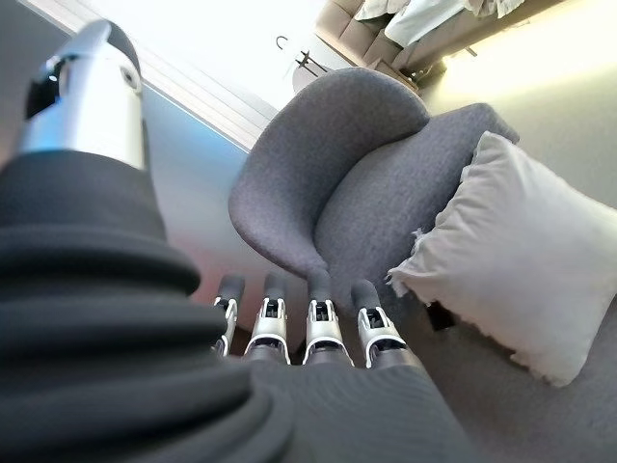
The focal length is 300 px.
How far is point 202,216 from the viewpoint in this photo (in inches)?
53.70

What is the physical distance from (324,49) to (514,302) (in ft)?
6.91

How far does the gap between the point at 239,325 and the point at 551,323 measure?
1.18 m

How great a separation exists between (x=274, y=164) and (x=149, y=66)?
1.38 metres

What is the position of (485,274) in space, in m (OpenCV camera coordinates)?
(0.379, 0.116, 0.585)

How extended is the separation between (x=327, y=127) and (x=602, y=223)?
82.4cm

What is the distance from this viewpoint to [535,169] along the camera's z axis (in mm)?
595

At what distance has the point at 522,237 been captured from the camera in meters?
0.57

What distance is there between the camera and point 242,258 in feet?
4.64

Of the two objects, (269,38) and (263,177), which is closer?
(263,177)

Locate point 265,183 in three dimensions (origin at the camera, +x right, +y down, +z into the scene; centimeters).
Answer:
(-9.1, -12.5, 121.9)

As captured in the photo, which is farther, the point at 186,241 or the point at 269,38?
the point at 269,38

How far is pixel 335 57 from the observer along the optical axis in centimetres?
220.3

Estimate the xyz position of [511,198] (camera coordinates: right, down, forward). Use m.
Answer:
(0.432, -0.031, 0.590)

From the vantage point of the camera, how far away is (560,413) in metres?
0.59

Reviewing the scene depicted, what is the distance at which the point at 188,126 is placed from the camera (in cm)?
132.6

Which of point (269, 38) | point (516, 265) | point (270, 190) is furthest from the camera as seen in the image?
point (269, 38)

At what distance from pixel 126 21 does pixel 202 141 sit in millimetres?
1294

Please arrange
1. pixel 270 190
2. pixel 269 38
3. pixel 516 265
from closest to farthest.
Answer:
pixel 516 265
pixel 270 190
pixel 269 38

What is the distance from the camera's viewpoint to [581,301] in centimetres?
55.4

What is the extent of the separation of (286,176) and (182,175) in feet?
1.55

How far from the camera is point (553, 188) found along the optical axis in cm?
58.1

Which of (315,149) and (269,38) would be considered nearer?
(315,149)
